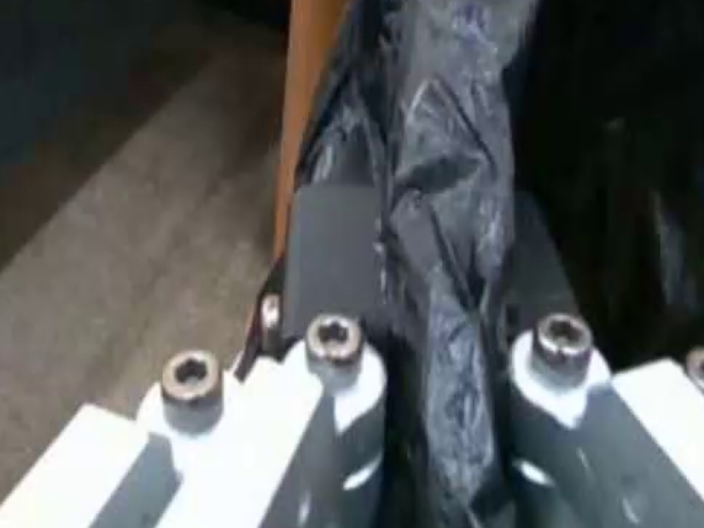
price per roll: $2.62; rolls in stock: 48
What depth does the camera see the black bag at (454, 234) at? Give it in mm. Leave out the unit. 99
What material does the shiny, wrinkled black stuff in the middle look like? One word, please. Plastic
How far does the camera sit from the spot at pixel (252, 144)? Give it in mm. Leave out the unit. 854
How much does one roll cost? One roll costs $2.62.
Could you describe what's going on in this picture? A robotic gripper with white and grey parts is reaching in from the bottom of the view, with its dark finger pads on either side of some crumpled, shiny black plastic. An orange-brown edge runs alongside the plastic, and a greyish-brown surface lies to the left. The right side of the scene is very dark.
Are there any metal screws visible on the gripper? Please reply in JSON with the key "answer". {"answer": "yes"}
